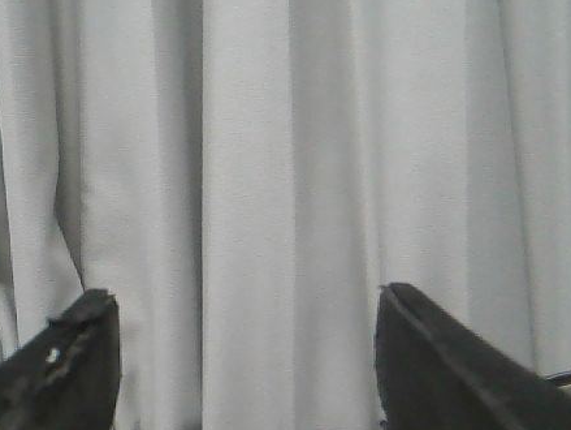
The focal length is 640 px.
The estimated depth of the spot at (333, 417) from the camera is 63.3 cm.
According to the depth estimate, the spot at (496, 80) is 61.3 cm from the camera.
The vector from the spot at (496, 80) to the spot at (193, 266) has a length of 33.2 cm.
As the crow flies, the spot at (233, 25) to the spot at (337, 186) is 18.0 cm.
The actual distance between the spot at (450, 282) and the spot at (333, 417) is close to 17.1 cm.
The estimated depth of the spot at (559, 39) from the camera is 64.4 cm.
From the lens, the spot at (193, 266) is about 58.8 cm away.
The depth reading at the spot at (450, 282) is 62.5 cm.
